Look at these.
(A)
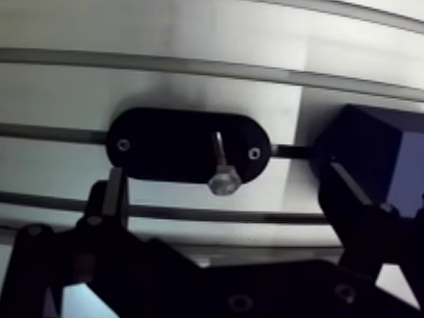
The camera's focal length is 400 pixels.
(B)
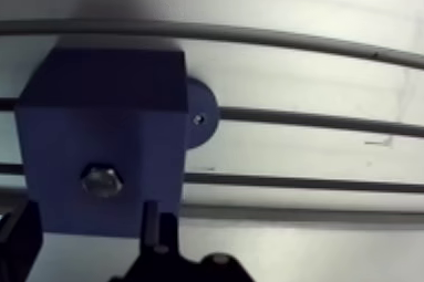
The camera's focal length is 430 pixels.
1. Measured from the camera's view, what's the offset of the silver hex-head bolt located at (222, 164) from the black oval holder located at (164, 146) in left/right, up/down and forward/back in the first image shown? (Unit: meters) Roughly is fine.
0.03 right / 0.01 down / 0.02 back
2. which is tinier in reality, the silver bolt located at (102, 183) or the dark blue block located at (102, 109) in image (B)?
silver bolt
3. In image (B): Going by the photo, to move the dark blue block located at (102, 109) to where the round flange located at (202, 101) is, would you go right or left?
right
